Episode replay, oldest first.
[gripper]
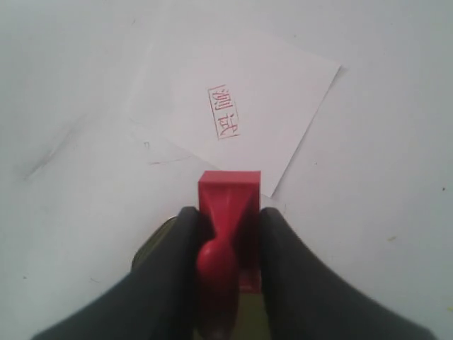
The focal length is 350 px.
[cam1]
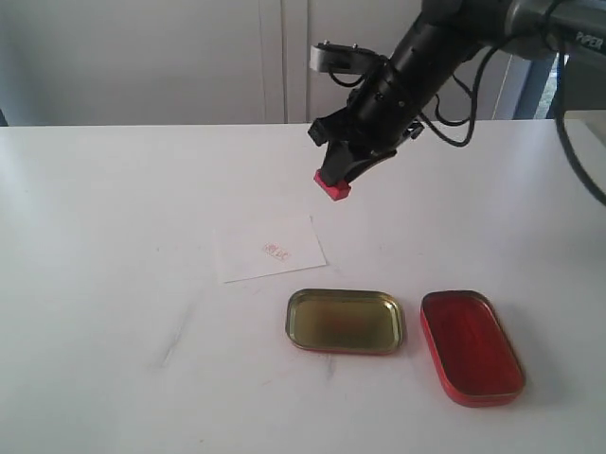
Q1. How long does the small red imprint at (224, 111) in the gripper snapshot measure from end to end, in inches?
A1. Somewhere around 1.6 inches.

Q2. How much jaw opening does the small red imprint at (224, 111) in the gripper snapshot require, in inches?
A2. Somewhere near 0.8 inches.

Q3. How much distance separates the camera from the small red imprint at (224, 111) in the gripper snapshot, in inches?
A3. The small red imprint at (224, 111) in the gripper snapshot sits about 10.5 inches away.

